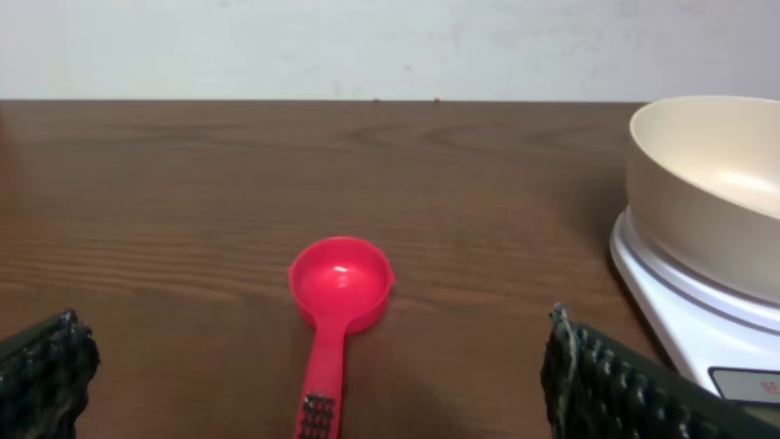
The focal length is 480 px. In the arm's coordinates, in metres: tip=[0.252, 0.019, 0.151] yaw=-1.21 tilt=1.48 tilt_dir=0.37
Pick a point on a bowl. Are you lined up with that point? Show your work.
Bowl: pixel (706, 164)
Where the gripper would land if it went straight down: below the picture
Offset right in the picture ≈ 0.276 m
Offset up in the picture ≈ 0.237 m
Picture right, in the arm's axes = (cos(yaw), sin(yaw)) = (cos(-1.21), sin(-1.21)) = (0.353, -0.936)
Picture up, in the arm's axes = (-sin(yaw), cos(yaw)) = (0.936, 0.353)
Move = offset right × picture right + offset up × picture up = 0.276 × (0.353, -0.936) + 0.237 × (0.936, 0.353) = (0.319, -0.175) m
Target = tip + move = (0.252, 0.019) + (0.319, -0.175) = (0.571, -0.156) m
Length of the move = √(0.319² + (-0.175)²) = 0.364 m
Lined up (within 0.02 m)? 0.364 ≥ 0.02, so no
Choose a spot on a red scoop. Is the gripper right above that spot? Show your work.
Red scoop: pixel (340, 272)
Where the gripper would land if it went straight down: below the picture
Offset right in the picture ≈ 0.006 m
Offset up in the picture ≈ 0.176 m
Picture right, in the arm's axes = (cos(yaw), sin(yaw)) = (cos(-1.21), sin(-1.21)) = (0.353, -0.936)
Picture up, in the arm's axes = (-sin(yaw), cos(yaw)) = (0.936, 0.353)
Move = offset right × picture right + offset up × picture up = 0.006 × (0.353, -0.936) + 0.176 × (0.936, 0.353) = (0.167, 0.057) m
Target = tip + move = (0.252, 0.019) + (0.167, 0.057) = (0.419, 0.076) m
Length of the move = √(0.167² + 0.057²) = 0.176 m
Lined up (within 0.02 m)? 0.176 ≥ 0.02, so no
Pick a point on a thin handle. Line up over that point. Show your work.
Thin handle: pixel (321, 398)
Where the gripper would land if it went straight down: below the picture
Offset right in the picture ≈ -0.006 m
Offset up in the picture ≈ 0.085 m
Picture right, in the arm's axes = (cos(yaw), sin(yaw)) = (cos(-1.21), sin(-1.21)) = (0.353, -0.936)
Picture up, in the arm's axes = (-sin(yaw), cos(yaw)) = (0.936, 0.353)
Move = offset right × picture right + offset up × picture up = -0.006 × (0.353, -0.936) + 0.085 × (0.936, 0.353) = (0.077, 0.036) m
Target = tip + move = (0.252, 0.019) + (0.077, 0.036) = (0.329, 0.055) m
Length of the move = √(0.077² + 0.036²) = 0.085 m
Lined up before the move (within 0.02 m)? 0.085 ≥ 0.02, so no
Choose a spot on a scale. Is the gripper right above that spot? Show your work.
Scale: pixel (719, 328)
Where the gripper would land if it went straight down: below the picture
Offset right in the picture ≈ 0.216 m
Offset up in the picture ≈ 0.116 m
Picture right, in the arm's axes = (cos(yaw), sin(yaw)) = (cos(-1.21), sin(-1.21)) = (0.353, -0.936)
Picture up, in the arm's axes = (-sin(yaw), cos(yaw)) = (0.936, 0.353)
Move = offset right × picture right + offset up × picture up = 0.216 × (0.353, -0.936) + 0.116 × (0.936, 0.353) = (0.185, -0.161) m
Target = tip + move = (0.252, 0.019) + (0.185, -0.161) = (0.437, -0.142) m
Length of the move = √(0.185² + (-0.161)²) = 0.245 m
Lined up (within 0.02 m)? 0.245 ≥ 0.02, so no
